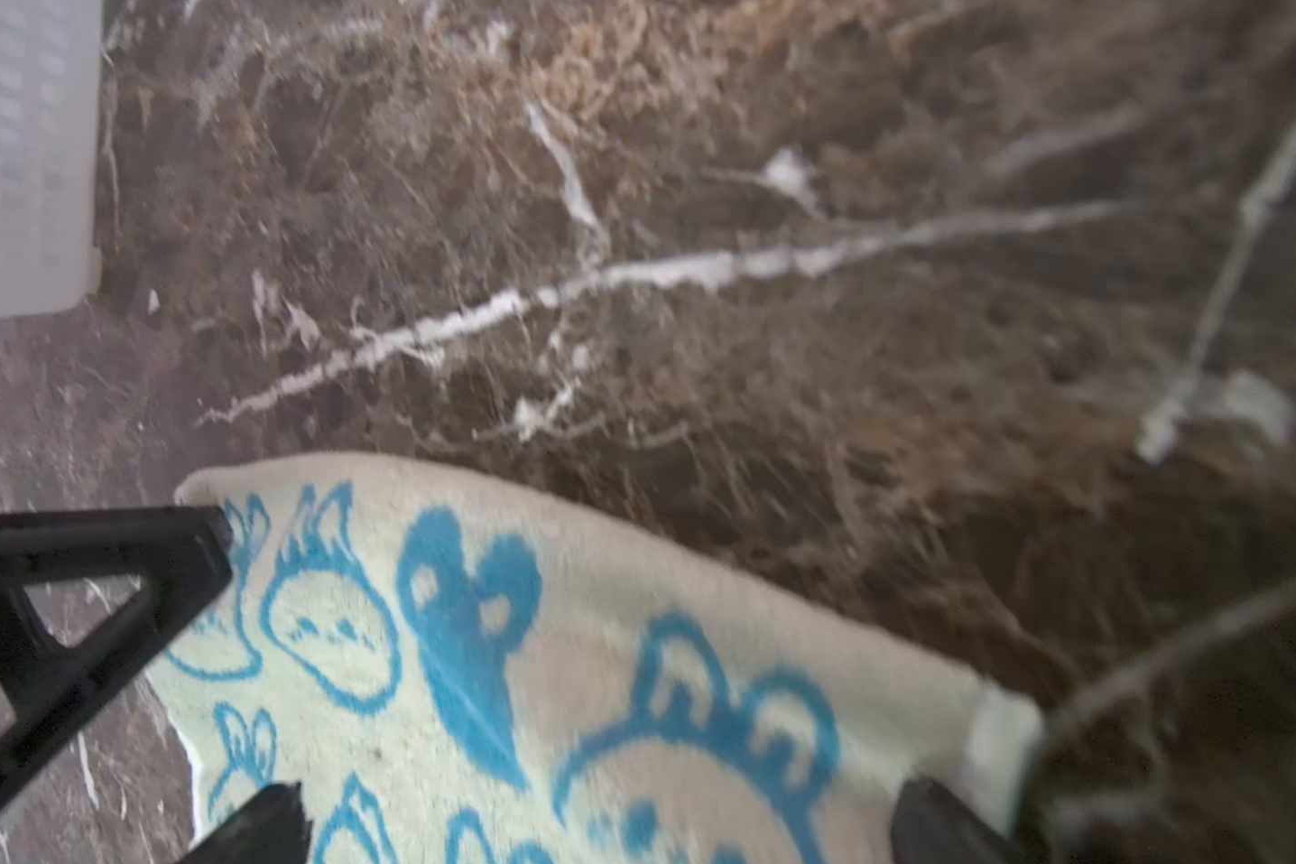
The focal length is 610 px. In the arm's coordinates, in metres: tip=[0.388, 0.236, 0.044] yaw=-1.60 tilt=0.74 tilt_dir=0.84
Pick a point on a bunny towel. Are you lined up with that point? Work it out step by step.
Bunny towel: at (604, 752)
Where the gripper would land if it went straight down: (677, 744)
Error right in the image ≈ -0.017 m
Error up in the image ≈ -0.005 m
Image right, in the arm's axes = (cos(yaw), sin(yaw)) = (cos(-1.60), sin(-1.60)) = (-0.029, -1.000)
Image up, in the arm's axes = (-sin(yaw), cos(yaw)) = (1.000, -0.029)
Move = error right * image right + error up * image up = -0.017 * (-0.029, -1.000) + (-0.005) * (1.000, -0.029) = (-0.005, 0.017) m
Goal = tip + move = (0.388, 0.236) + (-0.005, 0.017) = (0.383, 0.253) m
Distance to move = sqrt((-0.005)^2 + 0.017^2) = 0.018 m
Lined up (within 0.02 m)? 0.018 < 0.02, so yes
